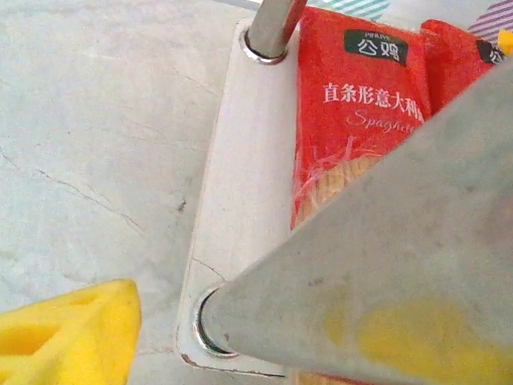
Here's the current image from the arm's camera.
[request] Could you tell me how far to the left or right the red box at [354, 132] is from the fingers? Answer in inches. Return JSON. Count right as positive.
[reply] {"right_in": 1.7}
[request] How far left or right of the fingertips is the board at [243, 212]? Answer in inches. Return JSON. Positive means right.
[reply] {"right_in": -0.5}
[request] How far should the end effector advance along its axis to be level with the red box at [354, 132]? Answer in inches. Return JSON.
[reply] {"answer_in": 4.4}
